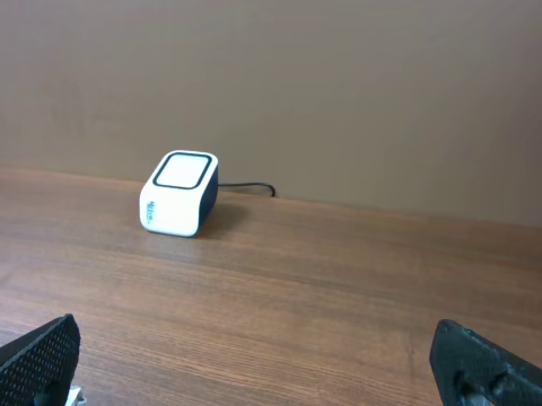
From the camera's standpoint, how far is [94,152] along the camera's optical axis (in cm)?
68.1

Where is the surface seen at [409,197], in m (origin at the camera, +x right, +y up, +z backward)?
(0.224, 0.008, -0.603)

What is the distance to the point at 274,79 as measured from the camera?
22.23 inches

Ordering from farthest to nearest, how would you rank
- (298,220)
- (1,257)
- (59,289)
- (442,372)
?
1. (298,220)
2. (1,257)
3. (59,289)
4. (442,372)

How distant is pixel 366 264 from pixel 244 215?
203 mm

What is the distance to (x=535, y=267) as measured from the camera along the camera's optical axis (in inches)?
18.66

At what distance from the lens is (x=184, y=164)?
0.538 m

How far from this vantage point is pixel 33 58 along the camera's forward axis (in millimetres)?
624

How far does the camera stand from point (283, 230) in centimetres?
53.4

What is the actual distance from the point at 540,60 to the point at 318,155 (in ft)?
1.039

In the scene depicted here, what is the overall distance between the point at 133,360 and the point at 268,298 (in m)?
0.147

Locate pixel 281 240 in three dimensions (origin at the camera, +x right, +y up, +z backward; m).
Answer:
(0.014, -0.052, -0.510)

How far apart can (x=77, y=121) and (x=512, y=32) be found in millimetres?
698

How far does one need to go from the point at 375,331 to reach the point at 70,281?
334 millimetres

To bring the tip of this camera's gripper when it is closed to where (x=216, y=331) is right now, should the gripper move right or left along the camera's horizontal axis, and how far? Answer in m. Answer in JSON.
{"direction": "left", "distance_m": 0.048}

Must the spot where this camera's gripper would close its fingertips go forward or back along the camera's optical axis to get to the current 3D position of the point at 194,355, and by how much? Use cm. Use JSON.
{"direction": "forward", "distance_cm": 22.5}

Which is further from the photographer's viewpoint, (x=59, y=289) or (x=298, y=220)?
(x=298, y=220)

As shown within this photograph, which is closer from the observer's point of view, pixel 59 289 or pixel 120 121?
pixel 59 289

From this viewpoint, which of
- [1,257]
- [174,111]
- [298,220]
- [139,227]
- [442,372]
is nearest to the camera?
[442,372]

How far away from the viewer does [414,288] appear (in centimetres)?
42.4

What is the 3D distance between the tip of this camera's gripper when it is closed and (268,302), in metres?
0.303

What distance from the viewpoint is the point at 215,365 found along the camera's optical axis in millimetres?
312

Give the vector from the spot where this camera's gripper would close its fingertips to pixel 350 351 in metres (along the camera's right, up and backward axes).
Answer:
(0.076, -0.100, -0.240)

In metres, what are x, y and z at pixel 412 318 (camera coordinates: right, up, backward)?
(0.144, -0.118, -0.379)

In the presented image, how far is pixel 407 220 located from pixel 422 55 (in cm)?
24.2

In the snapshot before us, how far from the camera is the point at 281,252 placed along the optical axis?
0.482m

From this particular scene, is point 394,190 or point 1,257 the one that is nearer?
point 1,257
